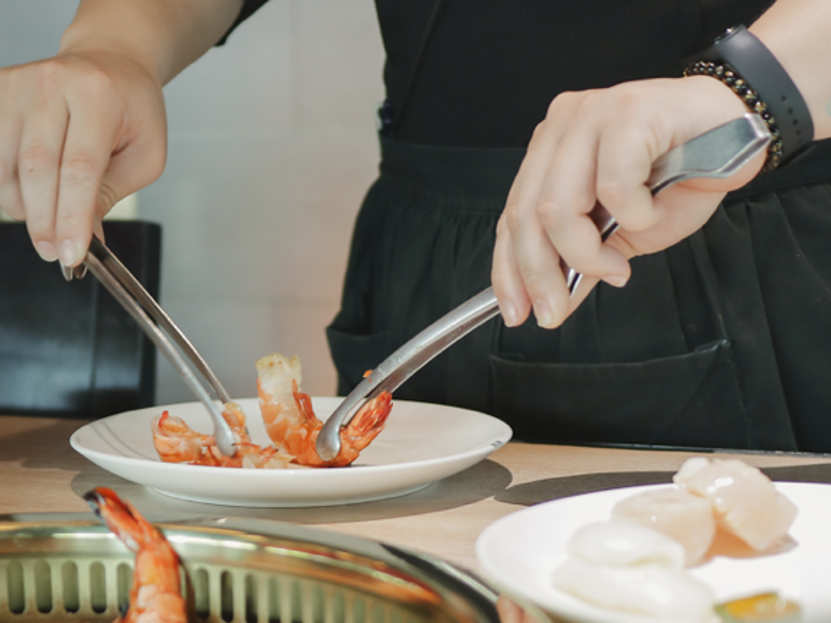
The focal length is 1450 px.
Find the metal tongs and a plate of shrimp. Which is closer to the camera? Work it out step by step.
Metal tongs: at (483, 305), depth: about 65.3 cm
Plate of shrimp: at (286, 445), depth: about 74.1 cm
Depths: 65.3 < 74.1
Answer: metal tongs
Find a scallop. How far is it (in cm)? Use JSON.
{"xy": [639, 589], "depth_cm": 46.0}
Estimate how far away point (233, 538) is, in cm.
53.2
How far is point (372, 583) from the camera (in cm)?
50.4
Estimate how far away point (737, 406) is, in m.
0.906
